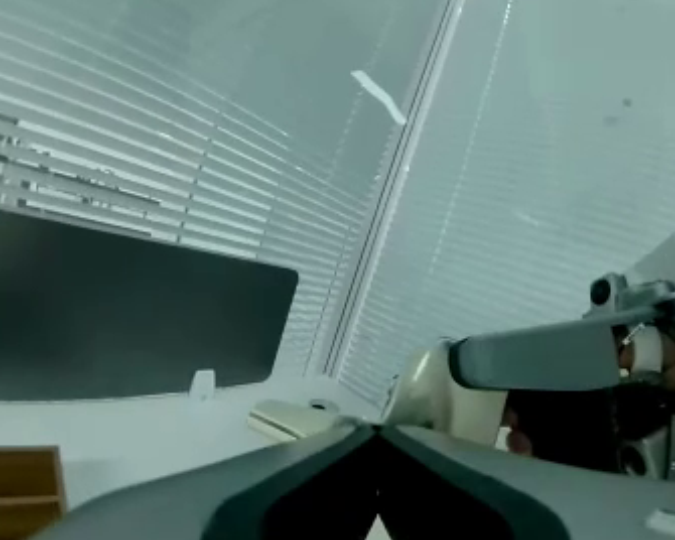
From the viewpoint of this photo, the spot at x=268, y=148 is 48.6 centimeters away.
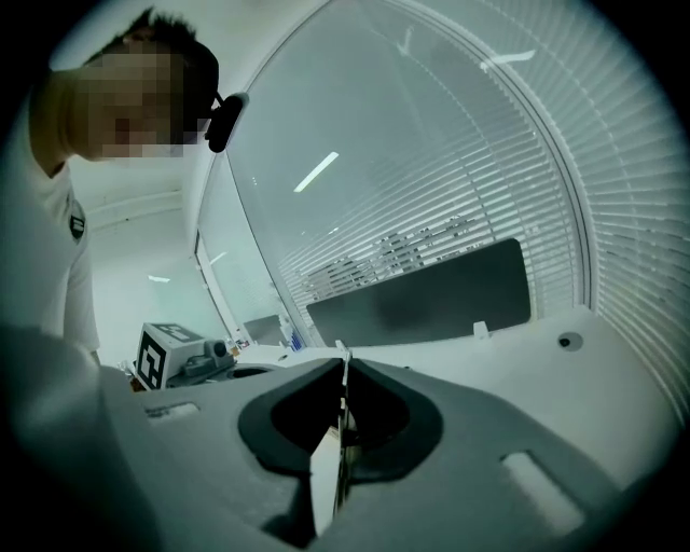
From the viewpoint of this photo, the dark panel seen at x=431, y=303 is 45.9 centimeters away.
